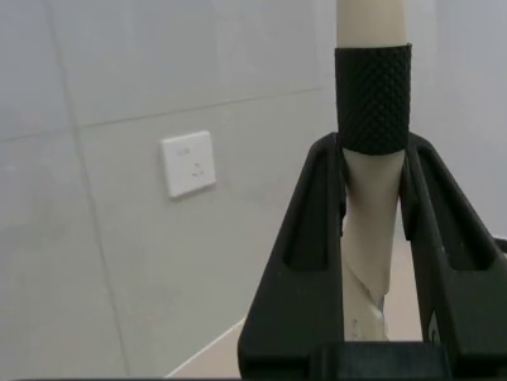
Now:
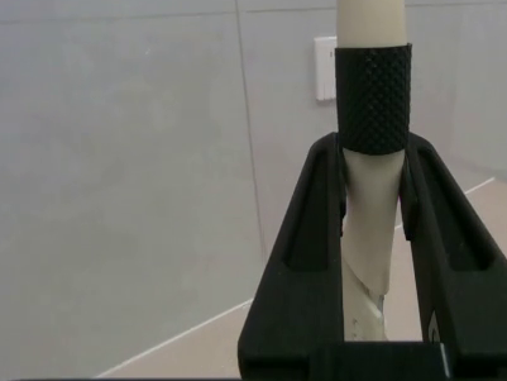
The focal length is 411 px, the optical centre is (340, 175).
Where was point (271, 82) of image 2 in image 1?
[118, 188]
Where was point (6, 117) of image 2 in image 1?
out of view
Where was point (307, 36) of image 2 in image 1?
[154, 139]
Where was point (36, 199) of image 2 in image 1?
out of view
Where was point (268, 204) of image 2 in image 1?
[127, 304]
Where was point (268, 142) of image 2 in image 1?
[121, 244]
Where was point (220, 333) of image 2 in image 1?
out of view
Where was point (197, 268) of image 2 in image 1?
out of view
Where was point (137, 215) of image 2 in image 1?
out of view
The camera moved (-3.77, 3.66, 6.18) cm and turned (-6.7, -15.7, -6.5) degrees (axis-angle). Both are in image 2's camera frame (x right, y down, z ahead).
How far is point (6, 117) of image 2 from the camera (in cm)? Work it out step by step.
In image 1: out of view, so can't triangulate
Depth by eye ≈ 31.6 cm
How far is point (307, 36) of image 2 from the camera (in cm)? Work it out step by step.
In image 1: (154, 139)
Lens distortion: small
Without the rotation = (154, 139) rotated by (6.7, 15.7, 6.5) degrees = (283, 81)
Parallax in y = 81 - 36 = 45 px
Pixels from centre = 81 - 175 = -94 px
Depth = (focal length · move down - pixels from centre · move ahead) / parallax = (411 · 3.66 - (-94) · 6.18) / 45 = (1504.26 - (-580.92)) / 45 = 2085.18 / 45 = 46.3 cm
